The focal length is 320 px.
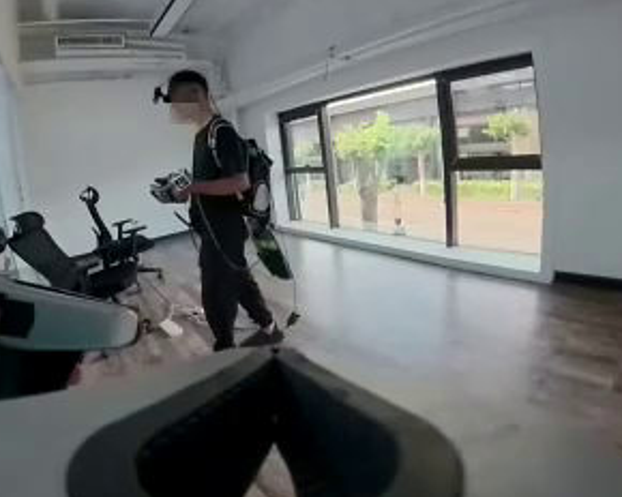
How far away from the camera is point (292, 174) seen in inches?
169.55

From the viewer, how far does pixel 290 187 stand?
4.396 meters

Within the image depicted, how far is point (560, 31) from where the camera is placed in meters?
1.622

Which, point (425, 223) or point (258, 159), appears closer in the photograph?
point (258, 159)

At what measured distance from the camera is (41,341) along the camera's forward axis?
133 millimetres

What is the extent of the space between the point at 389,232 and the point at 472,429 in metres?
2.454

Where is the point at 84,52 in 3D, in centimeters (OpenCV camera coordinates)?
(-287.1, -239.7, 303.5)

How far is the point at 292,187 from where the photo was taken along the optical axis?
4386mm

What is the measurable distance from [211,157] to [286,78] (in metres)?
2.485

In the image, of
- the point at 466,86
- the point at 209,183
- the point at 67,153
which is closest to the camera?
the point at 209,183

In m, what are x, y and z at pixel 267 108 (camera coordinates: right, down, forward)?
(-0.589, -1.916, 4.129)

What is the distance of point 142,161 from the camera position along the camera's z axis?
3984 mm

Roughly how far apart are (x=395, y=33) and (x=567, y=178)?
176.4cm

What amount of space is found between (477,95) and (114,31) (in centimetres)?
448.6

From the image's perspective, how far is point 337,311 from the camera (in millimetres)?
2348

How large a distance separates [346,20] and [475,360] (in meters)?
3.045

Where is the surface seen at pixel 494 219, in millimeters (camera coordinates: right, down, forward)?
(1584, -204, 2647)

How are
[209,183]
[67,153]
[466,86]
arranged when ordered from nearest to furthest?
[209,183] < [466,86] < [67,153]

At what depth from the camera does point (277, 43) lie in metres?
3.467

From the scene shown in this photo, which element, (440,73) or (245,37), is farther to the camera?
(245,37)

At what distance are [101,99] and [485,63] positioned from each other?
4.455 metres

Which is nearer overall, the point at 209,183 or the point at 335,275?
the point at 209,183

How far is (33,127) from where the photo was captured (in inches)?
117.85
